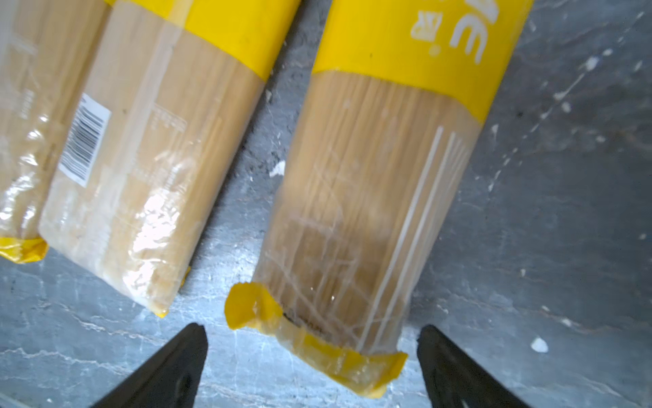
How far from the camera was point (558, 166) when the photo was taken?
0.111 metres

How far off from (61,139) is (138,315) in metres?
0.104

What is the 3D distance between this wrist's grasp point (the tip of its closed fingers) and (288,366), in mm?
58

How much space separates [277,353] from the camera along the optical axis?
0.445 ft

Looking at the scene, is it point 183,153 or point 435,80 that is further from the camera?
point 183,153

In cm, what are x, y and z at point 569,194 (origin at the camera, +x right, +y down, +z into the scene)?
(12.6, -0.4, 11.1)

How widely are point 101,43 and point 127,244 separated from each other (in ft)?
0.303

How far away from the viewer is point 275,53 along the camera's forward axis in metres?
0.111

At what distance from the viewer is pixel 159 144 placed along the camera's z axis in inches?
4.17

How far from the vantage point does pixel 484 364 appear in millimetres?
122

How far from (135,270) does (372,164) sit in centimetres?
12.1

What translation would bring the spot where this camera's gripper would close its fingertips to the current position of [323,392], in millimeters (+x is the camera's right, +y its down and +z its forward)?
(8, 53, 39)

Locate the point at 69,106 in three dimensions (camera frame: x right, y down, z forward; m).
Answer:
(-0.126, -0.047, 0.118)

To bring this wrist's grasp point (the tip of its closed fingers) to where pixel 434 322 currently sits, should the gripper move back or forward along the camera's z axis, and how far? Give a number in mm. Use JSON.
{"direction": "forward", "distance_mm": 29}

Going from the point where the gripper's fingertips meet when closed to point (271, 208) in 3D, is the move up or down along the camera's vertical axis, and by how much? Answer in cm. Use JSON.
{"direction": "up", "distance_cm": 4.8}

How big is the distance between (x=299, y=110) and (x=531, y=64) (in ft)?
0.376

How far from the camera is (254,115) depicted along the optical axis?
128mm

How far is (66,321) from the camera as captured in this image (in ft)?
0.501

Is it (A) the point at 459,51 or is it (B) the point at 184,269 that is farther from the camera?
(B) the point at 184,269

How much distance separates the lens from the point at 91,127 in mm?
112

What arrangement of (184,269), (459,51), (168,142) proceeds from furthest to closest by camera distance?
(184,269)
(168,142)
(459,51)

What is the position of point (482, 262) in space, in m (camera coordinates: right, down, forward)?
(0.088, 0.028, 0.118)

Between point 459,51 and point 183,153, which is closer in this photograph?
point 459,51

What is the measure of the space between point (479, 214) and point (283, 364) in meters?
0.135

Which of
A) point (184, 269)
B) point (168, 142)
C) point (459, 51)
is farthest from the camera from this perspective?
point (184, 269)

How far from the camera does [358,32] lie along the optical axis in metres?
0.089

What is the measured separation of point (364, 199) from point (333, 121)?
0.032 m
